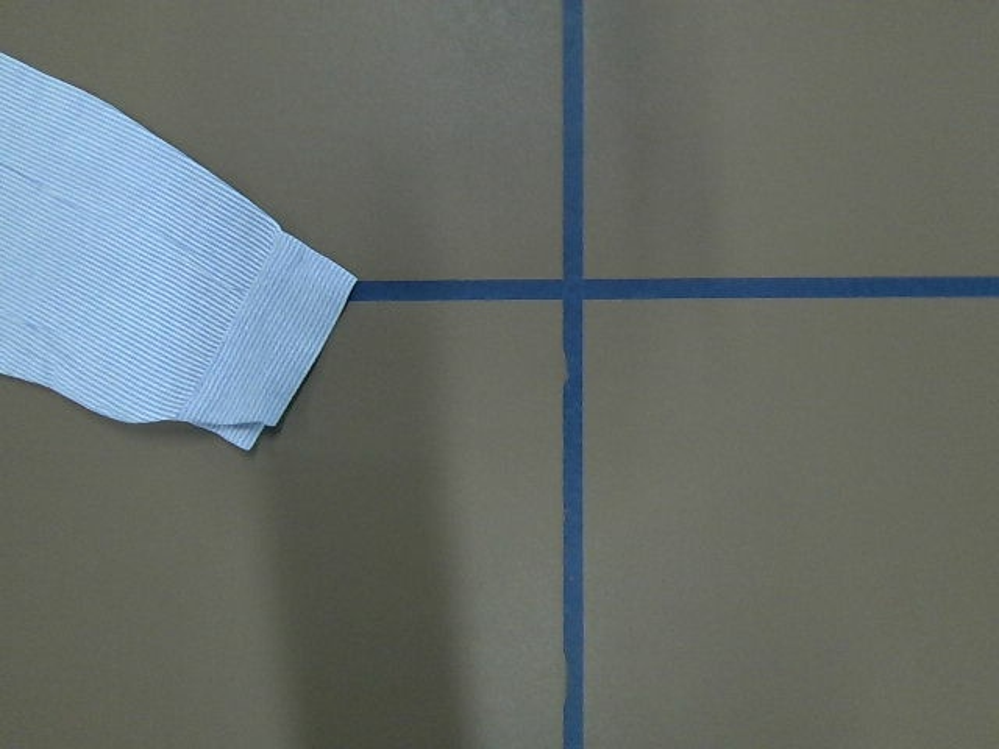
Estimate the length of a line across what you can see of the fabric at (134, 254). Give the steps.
True size ~ 13.2 cm
Endpoints: (64, 395), (183, 156)
Size in the image = sqrt((183 - 64)**2 + (395 - 156)**2) = 267 px
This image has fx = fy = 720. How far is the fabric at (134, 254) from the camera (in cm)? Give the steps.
Distance = focal length * true size / size in the image = 720 * 13.2 / 267 = 35.6 cm
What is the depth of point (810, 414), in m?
0.354
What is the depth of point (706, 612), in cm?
35.7
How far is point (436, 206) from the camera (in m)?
0.356
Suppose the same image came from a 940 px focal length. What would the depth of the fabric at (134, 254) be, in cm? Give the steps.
Distance = focal length * true size / size in the image = 940 * 13.2 / 267 = 46.5 cm
